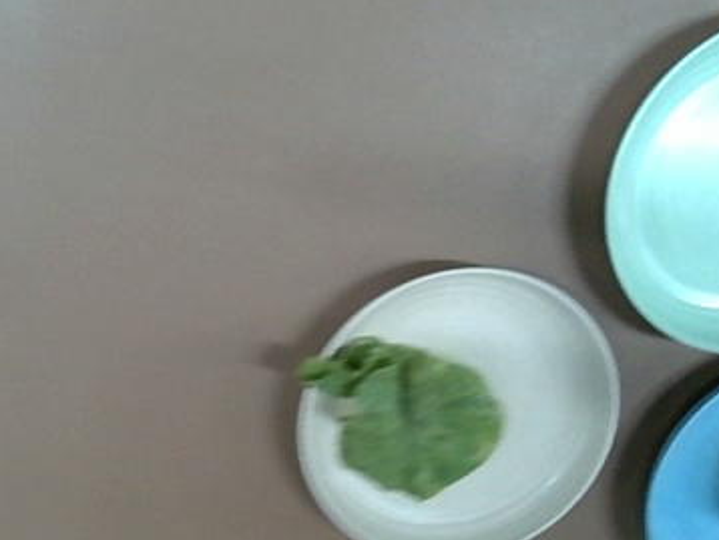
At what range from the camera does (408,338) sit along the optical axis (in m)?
0.49

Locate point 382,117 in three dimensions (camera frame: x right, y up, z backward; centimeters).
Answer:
(1.2, 8.7, -45.8)

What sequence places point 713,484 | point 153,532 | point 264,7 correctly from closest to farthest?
point 264,7 < point 153,532 < point 713,484

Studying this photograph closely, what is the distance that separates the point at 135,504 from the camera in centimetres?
48.8

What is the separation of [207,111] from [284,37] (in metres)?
0.06

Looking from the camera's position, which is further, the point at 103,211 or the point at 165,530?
the point at 165,530

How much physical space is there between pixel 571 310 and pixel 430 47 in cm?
17.6

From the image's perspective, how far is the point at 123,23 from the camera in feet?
1.38

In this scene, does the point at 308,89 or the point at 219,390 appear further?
the point at 219,390

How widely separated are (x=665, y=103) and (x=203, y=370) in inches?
12.24

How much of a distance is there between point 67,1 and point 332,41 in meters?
0.15

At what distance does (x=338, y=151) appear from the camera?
0.46 metres

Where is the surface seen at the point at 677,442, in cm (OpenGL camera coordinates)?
(20.3, -11.2, -52.2)

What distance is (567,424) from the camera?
1.692 feet

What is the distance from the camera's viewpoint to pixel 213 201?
451 millimetres

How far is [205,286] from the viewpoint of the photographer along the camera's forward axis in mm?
461

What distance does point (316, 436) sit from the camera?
478mm

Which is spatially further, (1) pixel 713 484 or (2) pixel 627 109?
(1) pixel 713 484

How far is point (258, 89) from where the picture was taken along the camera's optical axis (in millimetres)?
441

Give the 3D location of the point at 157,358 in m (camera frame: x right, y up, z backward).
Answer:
(-0.125, -0.054, -0.467)

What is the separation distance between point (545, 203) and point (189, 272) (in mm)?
217

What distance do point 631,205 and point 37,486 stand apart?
1.335 feet

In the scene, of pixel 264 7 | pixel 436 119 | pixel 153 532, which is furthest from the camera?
pixel 153 532
